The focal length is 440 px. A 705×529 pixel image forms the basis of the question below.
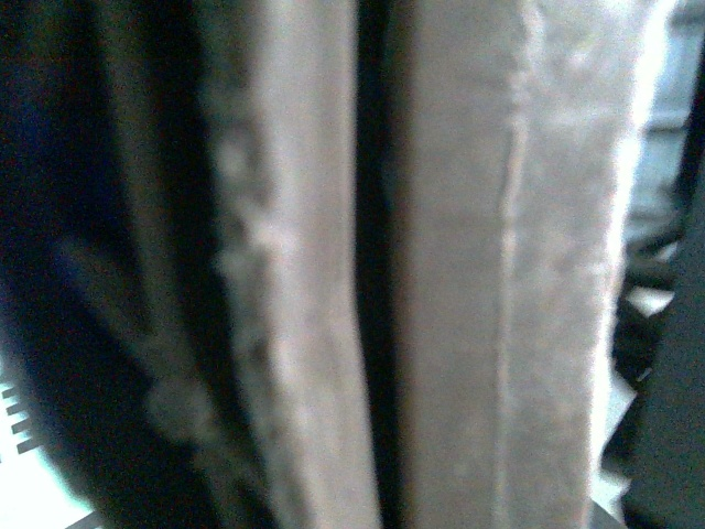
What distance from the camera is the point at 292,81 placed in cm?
6.1
